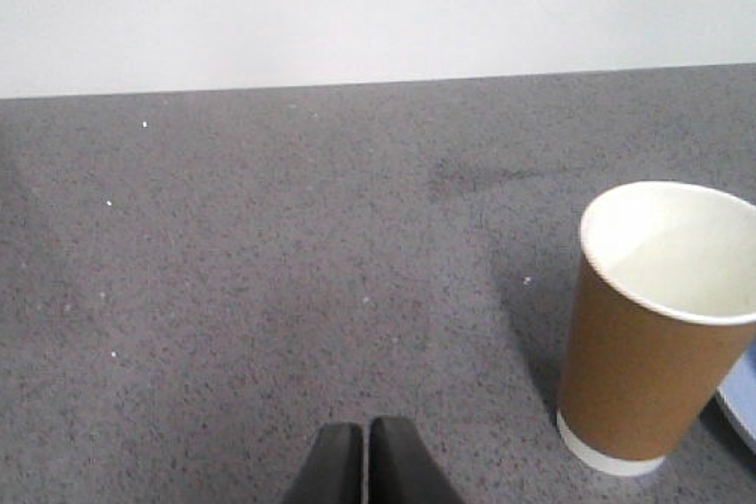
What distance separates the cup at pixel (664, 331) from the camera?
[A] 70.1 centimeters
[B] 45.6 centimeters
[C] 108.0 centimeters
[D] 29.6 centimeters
[D]
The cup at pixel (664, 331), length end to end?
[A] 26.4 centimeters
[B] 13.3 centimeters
[B]
